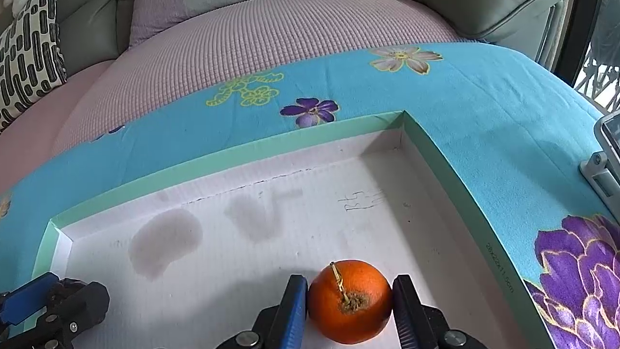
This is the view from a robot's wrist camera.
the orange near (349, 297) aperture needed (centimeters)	3.4
